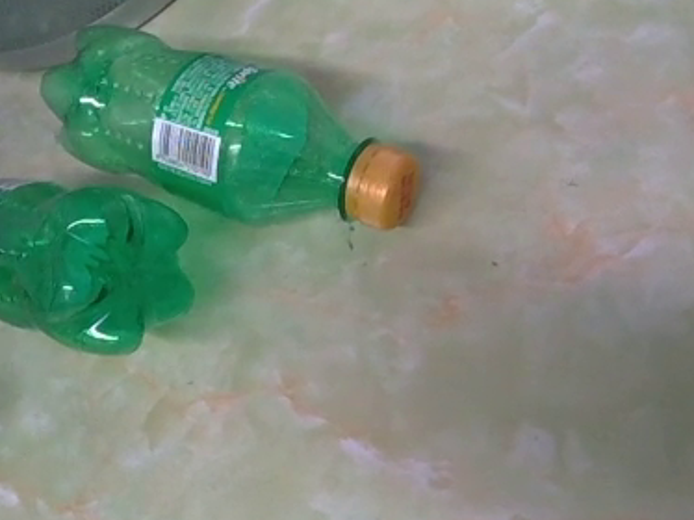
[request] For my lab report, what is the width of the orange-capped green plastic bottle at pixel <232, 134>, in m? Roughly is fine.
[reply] 0.05 m
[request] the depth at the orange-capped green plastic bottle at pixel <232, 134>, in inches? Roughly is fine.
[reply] 10 in
